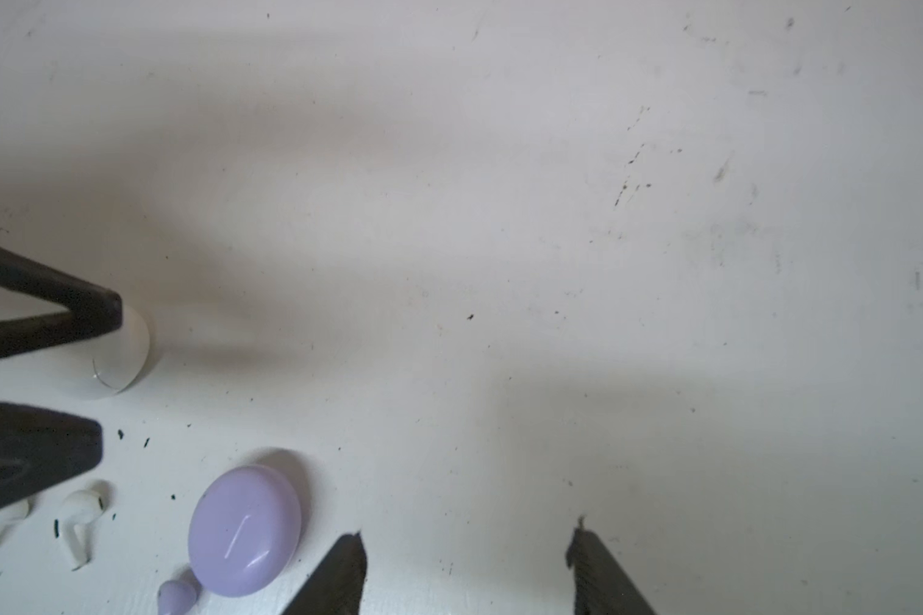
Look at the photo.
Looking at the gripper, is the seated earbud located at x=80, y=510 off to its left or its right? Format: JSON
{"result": "left"}
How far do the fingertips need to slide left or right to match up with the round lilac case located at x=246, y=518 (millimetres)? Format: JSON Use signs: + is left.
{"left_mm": 94}
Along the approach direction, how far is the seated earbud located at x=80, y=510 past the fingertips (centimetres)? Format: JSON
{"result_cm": 7.6}
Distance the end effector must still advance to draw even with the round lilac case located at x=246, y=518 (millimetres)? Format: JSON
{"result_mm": 63}
